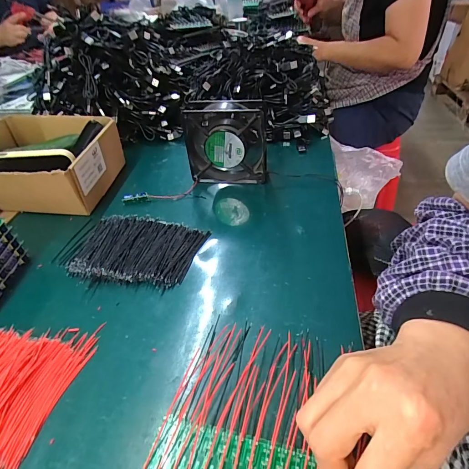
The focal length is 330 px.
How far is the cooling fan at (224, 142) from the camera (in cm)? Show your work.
Edge pixels: (184, 141), (266, 141)
True size ~ 12.8 cm
Size in the image = 266 - 184 = 82 px
Depth = focal length * true size / size in the image = 330 * 12.8 / 82 = 51.5 cm
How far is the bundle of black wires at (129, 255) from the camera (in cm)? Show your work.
Edge pixels: (66, 267), (210, 233)
True size ~ 19.2 cm
Size in the image = sqrt((210 - 66)**2 + (267 - 233)**2) = 148 px
Depth = focal length * true size / size in the image = 330 * 19.2 / 148 = 42.8 cm
